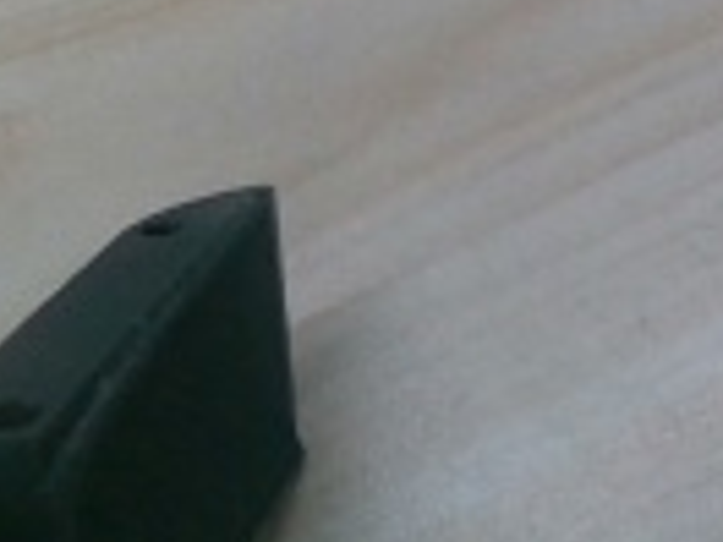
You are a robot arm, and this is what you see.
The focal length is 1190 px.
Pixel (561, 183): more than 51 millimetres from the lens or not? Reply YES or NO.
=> YES
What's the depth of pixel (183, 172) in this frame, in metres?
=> 0.126
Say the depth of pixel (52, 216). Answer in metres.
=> 0.127
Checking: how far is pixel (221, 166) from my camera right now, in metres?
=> 0.126
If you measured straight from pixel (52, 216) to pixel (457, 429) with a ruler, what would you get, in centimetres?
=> 4.7
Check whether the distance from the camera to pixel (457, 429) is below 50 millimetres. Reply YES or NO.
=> NO
